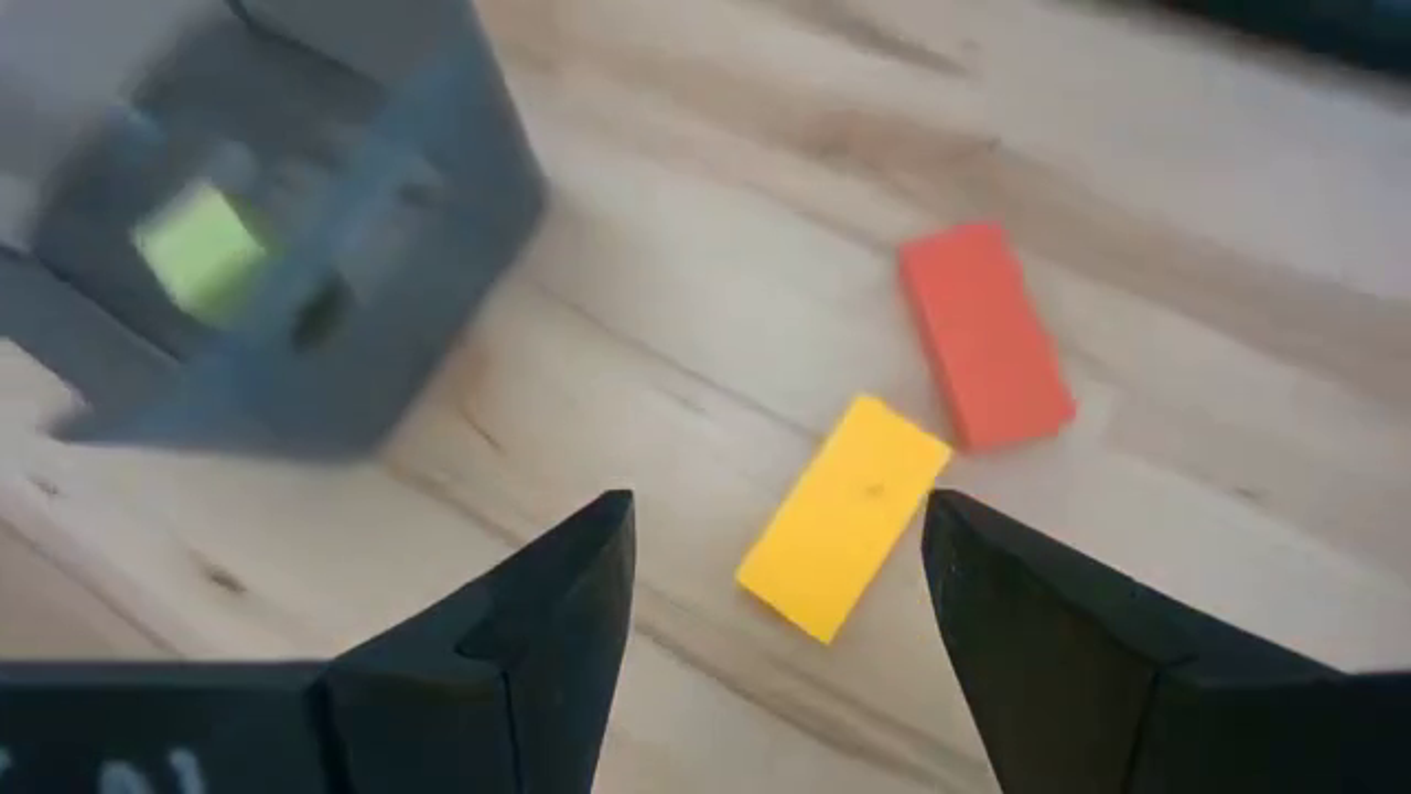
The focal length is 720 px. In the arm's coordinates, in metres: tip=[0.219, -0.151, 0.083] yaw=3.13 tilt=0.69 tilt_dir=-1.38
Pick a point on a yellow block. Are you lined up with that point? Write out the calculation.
Yellow block: at (847, 517)
Going straight down, the gripper lands at: (808, 565)
Gap right in the image ~ 0.010 m
Gap up in the image ~ 0.012 m
Image right, in the arm's axes = (cos(yaw), sin(yaw)) = (cos(3.13), sin(3.13)) = (-1.000, 0.012)
Image up, in the arm's axes = (-sin(yaw), cos(yaw)) = (-0.012, -1.000)
Move = gap right * image right + gap up * image up = 0.010 * (-1.000, 0.012) + 0.012 * (-0.012, -1.000) = (-0.010, -0.012) m
Target = tip + move = (0.219, -0.151) + (-0.010, -0.012) = (0.209, -0.163) m
Distance to move = sqrt((-0.010)**2 + (-0.012)**2) = 0.016 m
Lined up (within 0.02 m)? 0.016 < 0.02, so yes
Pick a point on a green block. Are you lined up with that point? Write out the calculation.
Green block: at (199, 243)
Going straight down, the gripper lands at: (808, 565)
Gap right in the image ~ -0.176 m
Gap up in the image ~ 0.094 m
Image right, in the arm's axes = (cos(yaw), sin(yaw)) = (cos(3.13), sin(3.13)) = (-1.000, 0.012)
Image up, in the arm's axes = (-sin(yaw), cos(yaw)) = (-0.012, -1.000)
Move = gap right * image right + gap up * image up = -0.176 * (-1.000, 0.012) + 0.094 * (-0.012, -1.000) = (0.175, -0.096) m
Target = tip + move = (0.219, -0.151) + (0.175, -0.096) = (0.394, -0.247) m
Distance to move = sqrt(0.175**2 + (-0.096)**2) = 0.200 m
Lined up (within 0.02 m)? 0.200 >= 0.02, so no
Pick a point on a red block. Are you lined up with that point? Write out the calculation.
Red block: at (988, 334)
Going straight down, the gripper lands at: (808, 565)
Gap right in the image ~ 0.050 m
Gap up in the image ~ 0.061 m
Image right, in the arm's axes = (cos(yaw), sin(yaw)) = (cos(3.13), sin(3.13)) = (-1.000, 0.012)
Image up, in the arm's axes = (-sin(yaw), cos(yaw)) = (-0.012, -1.000)
Move = gap right * image right + gap up * image up = 0.050 * (-1.000, 0.012) + 0.061 * (-0.012, -1.000) = (-0.051, -0.060) m
Target = tip + move = (0.219, -0.151) + (-0.051, -0.060) = (0.168, -0.211) m
Distance to move = sqrt((-0.051)**2 + (-0.060)**2) = 0.079 m
Lined up (within 0.02 m)? 0.079 >= 0.02, so no
